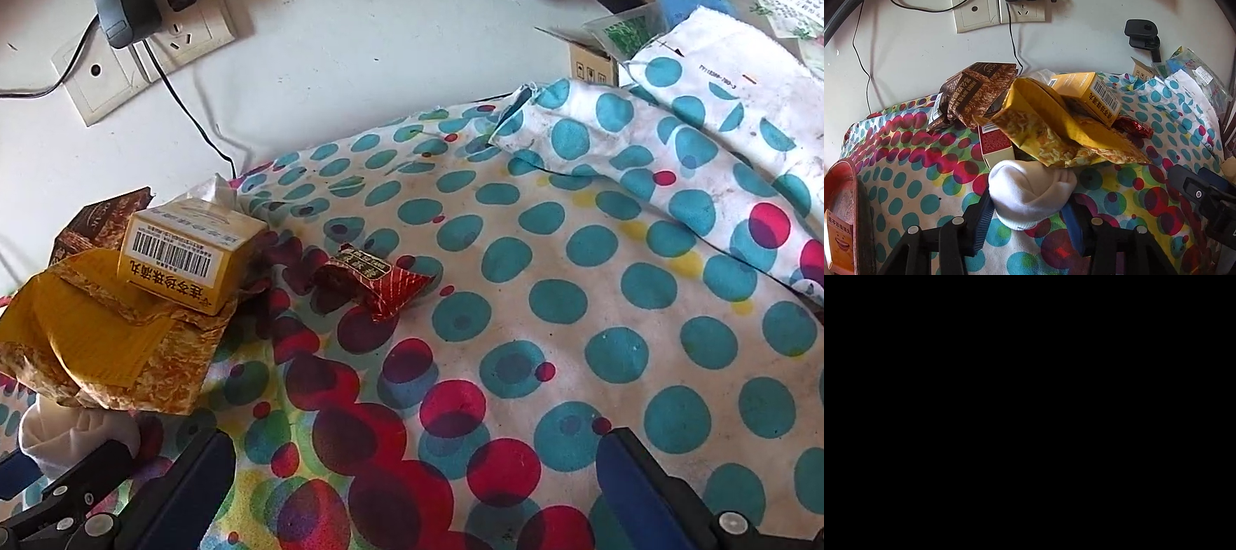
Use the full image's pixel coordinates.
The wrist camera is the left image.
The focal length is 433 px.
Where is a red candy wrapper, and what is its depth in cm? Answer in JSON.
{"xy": [379, 280], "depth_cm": 17.9}
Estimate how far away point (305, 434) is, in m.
0.148
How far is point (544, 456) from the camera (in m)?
0.128
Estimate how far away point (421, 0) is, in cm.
27.6
